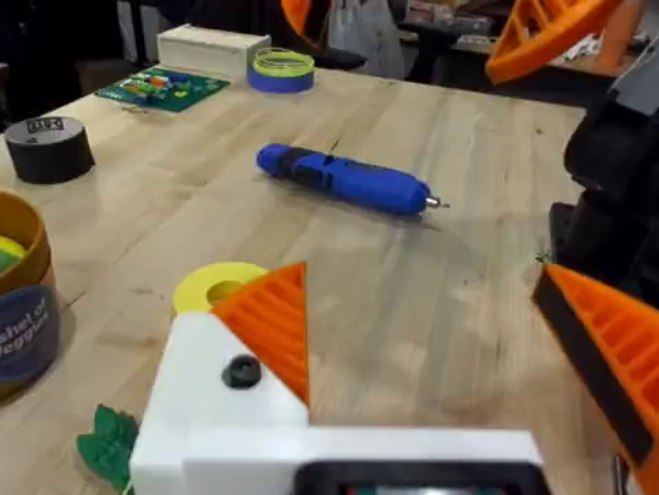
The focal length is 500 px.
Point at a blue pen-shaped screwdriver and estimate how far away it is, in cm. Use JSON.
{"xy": [342, 179], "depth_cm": 54.3}
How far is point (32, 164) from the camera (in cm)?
55.5
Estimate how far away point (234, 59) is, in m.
0.905
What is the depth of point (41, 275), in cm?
32.2
